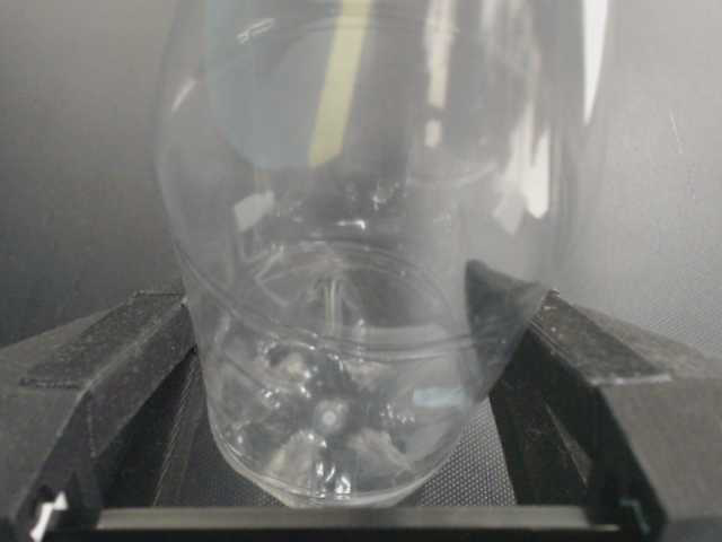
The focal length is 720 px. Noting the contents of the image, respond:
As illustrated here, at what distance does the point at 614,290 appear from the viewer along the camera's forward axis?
184 millimetres

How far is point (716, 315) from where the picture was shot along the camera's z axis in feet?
0.604

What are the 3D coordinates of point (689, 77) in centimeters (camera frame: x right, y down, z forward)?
(10.6, -5.8, 22.0)

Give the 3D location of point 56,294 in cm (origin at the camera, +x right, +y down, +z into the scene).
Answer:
(-6.5, 0.6, 16.0)

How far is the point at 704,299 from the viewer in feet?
0.609

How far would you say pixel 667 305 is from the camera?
0.184 m

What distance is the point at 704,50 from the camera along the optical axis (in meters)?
0.226

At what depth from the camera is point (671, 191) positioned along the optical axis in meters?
0.200

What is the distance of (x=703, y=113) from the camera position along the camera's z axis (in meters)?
0.214

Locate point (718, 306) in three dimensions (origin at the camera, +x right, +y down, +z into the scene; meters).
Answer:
(0.096, 0.010, 0.185)

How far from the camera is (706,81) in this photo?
22.0cm

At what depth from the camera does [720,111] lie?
21.5 cm
